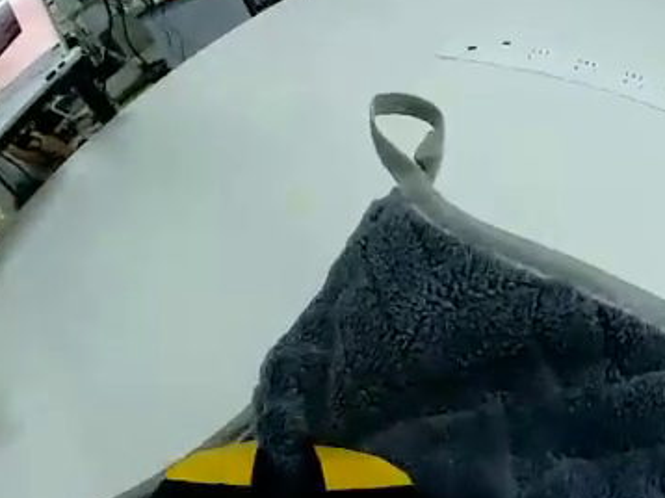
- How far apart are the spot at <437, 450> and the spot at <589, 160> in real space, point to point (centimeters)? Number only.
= 18.4
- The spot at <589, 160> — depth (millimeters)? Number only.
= 190
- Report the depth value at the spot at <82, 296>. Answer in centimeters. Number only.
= 25.5
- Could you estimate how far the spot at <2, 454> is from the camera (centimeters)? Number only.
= 17.6
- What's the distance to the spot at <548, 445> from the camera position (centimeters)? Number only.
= 9.6
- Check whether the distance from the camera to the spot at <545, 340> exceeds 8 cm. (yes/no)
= Yes.
